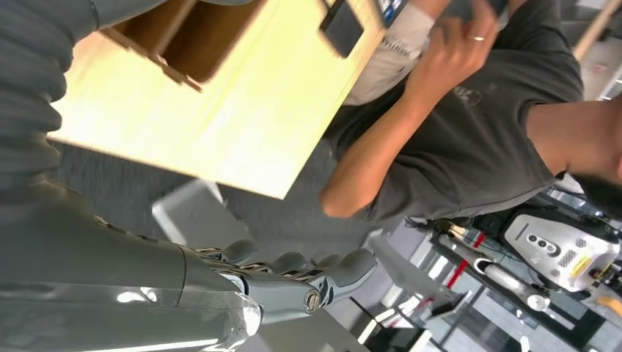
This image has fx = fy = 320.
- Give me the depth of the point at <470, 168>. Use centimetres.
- Approximately 43.8 cm.
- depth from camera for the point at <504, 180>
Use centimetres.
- Looks like 43.4 cm.
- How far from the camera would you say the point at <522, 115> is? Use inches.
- Around 17.0 in.
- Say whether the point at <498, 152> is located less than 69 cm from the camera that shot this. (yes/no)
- yes
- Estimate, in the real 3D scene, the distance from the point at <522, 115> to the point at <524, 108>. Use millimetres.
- Approximately 12 mm.
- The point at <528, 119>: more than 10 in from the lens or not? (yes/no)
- yes
